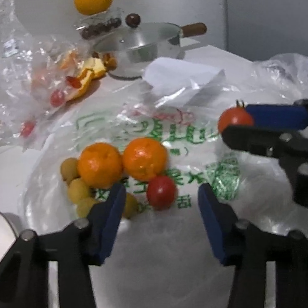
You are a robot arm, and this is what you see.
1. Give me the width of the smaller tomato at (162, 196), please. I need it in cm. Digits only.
2.6
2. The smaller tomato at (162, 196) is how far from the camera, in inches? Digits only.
5.8
